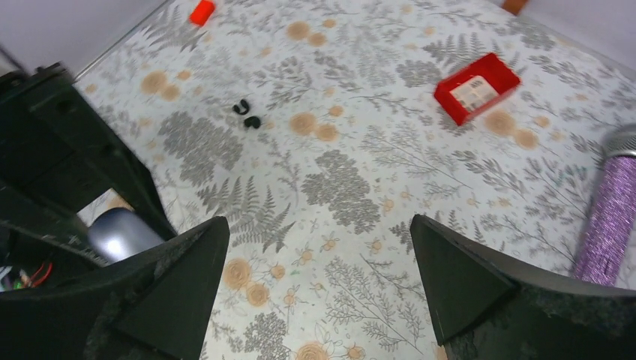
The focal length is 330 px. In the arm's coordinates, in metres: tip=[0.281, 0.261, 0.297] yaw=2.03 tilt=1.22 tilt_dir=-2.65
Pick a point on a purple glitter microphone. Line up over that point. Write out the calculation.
Purple glitter microphone: at (607, 217)
Spot straight below the gripper: (346, 272)
Error right in the image ≈ 0.312 m
Error up in the image ≈ 0.054 m
Image right, in the arm's axes = (cos(yaw), sin(yaw)) = (cos(2.03), sin(2.03)) = (-0.443, 0.896)
Image up, in the arm's axes = (-sin(yaw), cos(yaw)) = (-0.896, -0.443)
Move = error right · image right + error up · image up = 0.312 · (-0.443, 0.896) + 0.054 · (-0.896, -0.443) = (-0.187, 0.256) m
Target = tip + move = (0.281, 0.261) + (-0.187, 0.256) = (0.094, 0.517) m
Length of the move = √((-0.187)² + 0.256²) = 0.317 m
Lined up before moving (within 0.02 m)? 0.317 ≥ 0.02, so no
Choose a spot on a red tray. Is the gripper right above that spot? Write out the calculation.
Red tray: at (476, 86)
Spot straight below the gripper: (346, 272)
Error right in the image ≈ 0.205 m
Error up in the image ≈ 0.266 m
Image right, in the arm's axes = (cos(yaw), sin(yaw)) = (cos(2.03), sin(2.03)) = (-0.443, 0.896)
Image up, in the arm's axes = (-sin(yaw), cos(yaw)) = (-0.896, -0.443)
Move = error right · image right + error up · image up = 0.205 · (-0.443, 0.896) + 0.266 · (-0.896, -0.443) = (-0.329, 0.066) m
Target = tip + move = (0.281, 0.261) + (-0.329, 0.066) = (-0.048, 0.327) m
Length of the move = √((-0.329)² + 0.066²) = 0.336 m
Lined up (within 0.02 m)? 0.336 ≥ 0.02, so no
